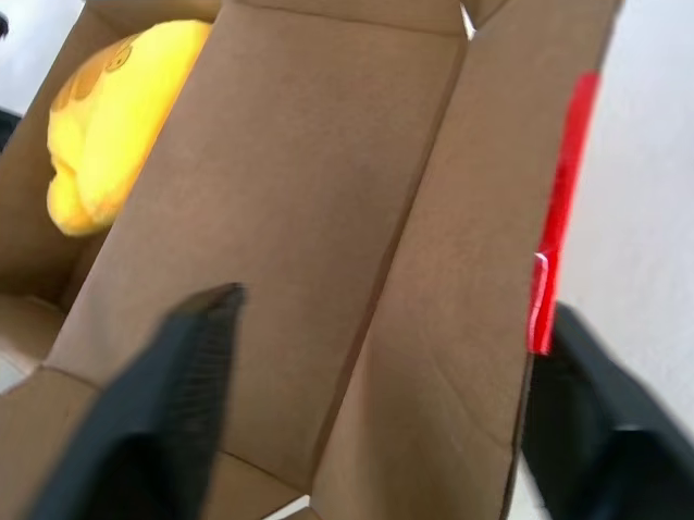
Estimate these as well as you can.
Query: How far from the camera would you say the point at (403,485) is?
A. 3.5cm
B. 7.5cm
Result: B
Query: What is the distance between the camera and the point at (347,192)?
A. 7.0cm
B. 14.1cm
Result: B
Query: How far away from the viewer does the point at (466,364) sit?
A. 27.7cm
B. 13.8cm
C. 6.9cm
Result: C
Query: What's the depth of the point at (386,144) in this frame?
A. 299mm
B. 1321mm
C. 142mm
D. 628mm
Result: C
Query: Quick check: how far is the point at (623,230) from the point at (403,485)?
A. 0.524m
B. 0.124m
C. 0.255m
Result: B
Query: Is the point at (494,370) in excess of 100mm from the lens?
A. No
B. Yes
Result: A
